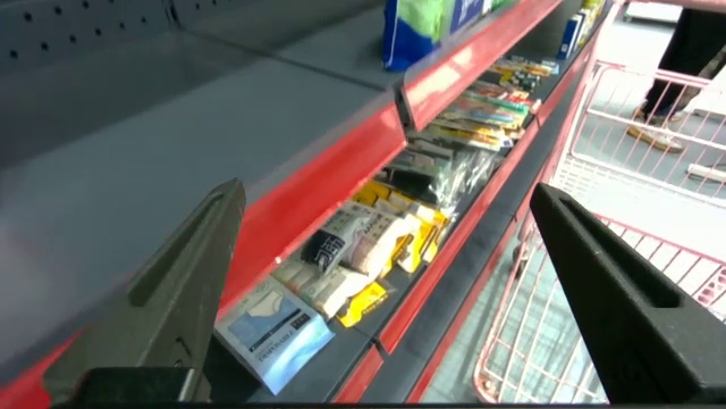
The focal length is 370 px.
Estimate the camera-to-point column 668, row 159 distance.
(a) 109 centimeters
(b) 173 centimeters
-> (b) 173 centimeters
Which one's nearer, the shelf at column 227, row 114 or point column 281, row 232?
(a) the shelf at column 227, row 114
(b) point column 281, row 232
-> (b) point column 281, row 232
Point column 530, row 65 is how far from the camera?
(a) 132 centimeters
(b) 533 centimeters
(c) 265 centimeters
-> (a) 132 centimeters
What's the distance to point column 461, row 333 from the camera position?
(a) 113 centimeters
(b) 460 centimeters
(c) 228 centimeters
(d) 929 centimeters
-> (a) 113 centimeters
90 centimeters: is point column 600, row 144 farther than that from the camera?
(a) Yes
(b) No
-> (a) Yes
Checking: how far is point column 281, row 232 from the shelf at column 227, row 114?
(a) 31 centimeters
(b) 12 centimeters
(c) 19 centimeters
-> (b) 12 centimeters
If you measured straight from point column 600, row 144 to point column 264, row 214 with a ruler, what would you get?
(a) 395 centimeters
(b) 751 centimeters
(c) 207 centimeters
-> (c) 207 centimeters
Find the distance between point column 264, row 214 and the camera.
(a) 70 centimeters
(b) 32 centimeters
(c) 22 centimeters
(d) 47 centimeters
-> (c) 22 centimeters
